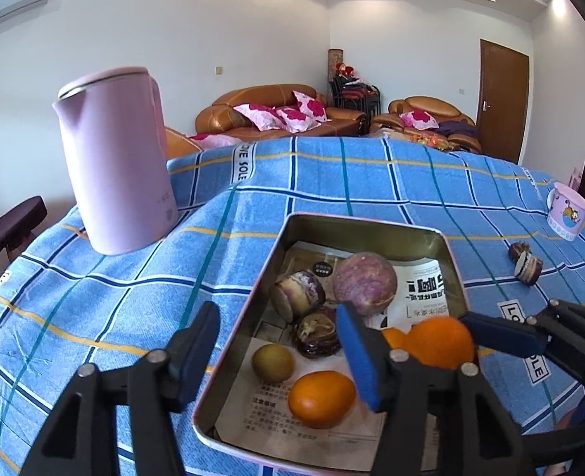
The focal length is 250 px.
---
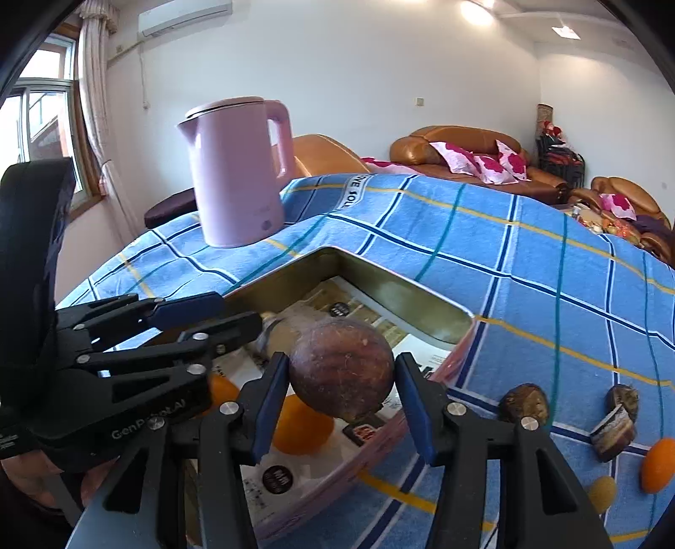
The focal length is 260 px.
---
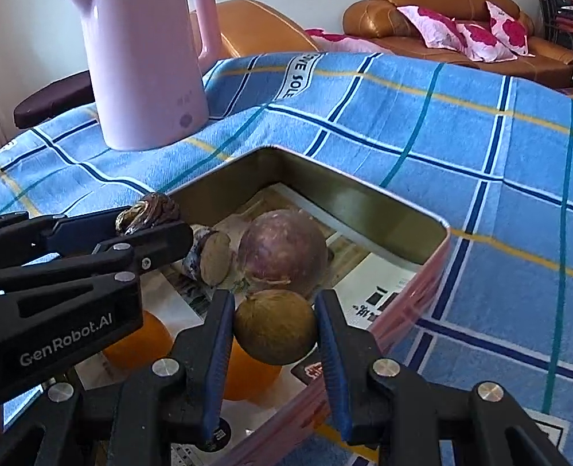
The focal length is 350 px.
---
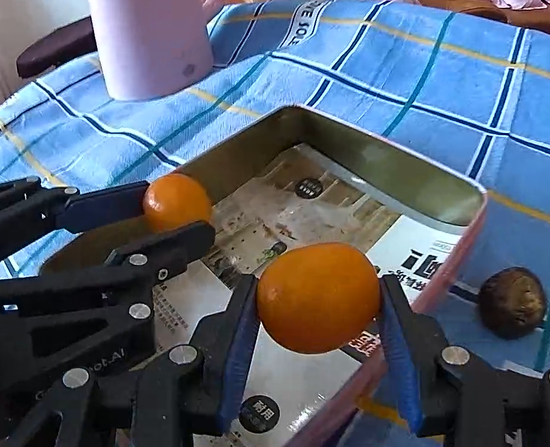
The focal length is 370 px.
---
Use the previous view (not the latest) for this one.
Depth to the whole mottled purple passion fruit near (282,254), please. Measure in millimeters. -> The depth is 170 mm.
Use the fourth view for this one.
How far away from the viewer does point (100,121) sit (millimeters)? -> Estimated at 353 mm.
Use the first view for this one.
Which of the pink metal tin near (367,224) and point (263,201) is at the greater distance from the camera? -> It would be point (263,201).
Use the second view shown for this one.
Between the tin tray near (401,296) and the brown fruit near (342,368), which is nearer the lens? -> The brown fruit, by the look of it.
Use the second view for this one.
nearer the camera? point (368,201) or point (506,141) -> Point (368,201), by the look of it.
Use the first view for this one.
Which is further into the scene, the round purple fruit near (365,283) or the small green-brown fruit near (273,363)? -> Looks like the round purple fruit.
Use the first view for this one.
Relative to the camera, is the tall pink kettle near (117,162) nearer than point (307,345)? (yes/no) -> No
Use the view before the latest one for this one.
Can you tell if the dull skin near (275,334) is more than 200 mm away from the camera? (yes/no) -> No
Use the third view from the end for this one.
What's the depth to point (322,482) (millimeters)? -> Somewhere near 81 mm.
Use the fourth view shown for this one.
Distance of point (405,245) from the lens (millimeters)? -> 200 mm from the camera.
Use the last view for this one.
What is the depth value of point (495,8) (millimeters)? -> Somewhere near 1487 mm.
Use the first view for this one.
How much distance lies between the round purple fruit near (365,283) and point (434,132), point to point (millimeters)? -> roughly 3416 mm
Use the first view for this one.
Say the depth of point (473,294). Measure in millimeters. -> 199 mm, roughly.
